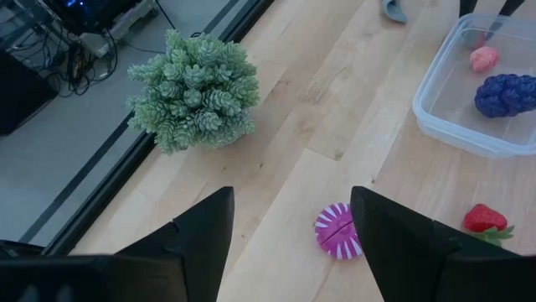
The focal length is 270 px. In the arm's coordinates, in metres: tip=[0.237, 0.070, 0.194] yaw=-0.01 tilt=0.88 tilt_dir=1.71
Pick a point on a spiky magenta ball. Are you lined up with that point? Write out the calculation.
Spiky magenta ball: at (338, 231)
Spot straight below the gripper: (316, 266)
Error right in the picture ≈ 0.025 m
Error up in the picture ≈ 0.026 m
Picture right, in the arm's axes = (cos(yaw), sin(yaw)) = (cos(-0.01), sin(-0.01)) = (1.000, -0.010)
Picture up, in the arm's axes = (-sin(yaw), cos(yaw)) = (0.010, 1.000)
Move = error right × picture right + error up × picture up = 0.025 × (1.000, -0.010) + 0.026 × (0.010, 1.000) = (0.025, 0.026) m
Target = tip + move = (0.237, 0.070) + (0.025, 0.026) = (0.262, 0.096) m
Length of the move = √(0.025² + 0.026²) = 0.036 m
Lined up (within 0.02 m)? 0.036 ≥ 0.02, so no
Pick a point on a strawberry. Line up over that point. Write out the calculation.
Strawberry: at (487, 220)
Spot straight below the gripper: (316, 266)
Error right in the picture ≈ 0.159 m
Error up in the picture ≈ 0.031 m
Picture right, in the arm's axes = (cos(yaw), sin(yaw)) = (cos(-0.01), sin(-0.01)) = (1.000, -0.010)
Picture up, in the arm's axes = (-sin(yaw), cos(yaw)) = (0.010, 1.000)
Move = error right × picture right + error up × picture up = 0.159 × (1.000, -0.010) + 0.031 × (0.010, 1.000) = (0.159, 0.029) m
Target = tip + move = (0.237, 0.070) + (0.159, 0.029) = (0.396, 0.099) m
Length of the move = √(0.159² + 0.029²) = 0.162 m
Already lined up (within 0.02 m)? 0.162 ≥ 0.02, so no
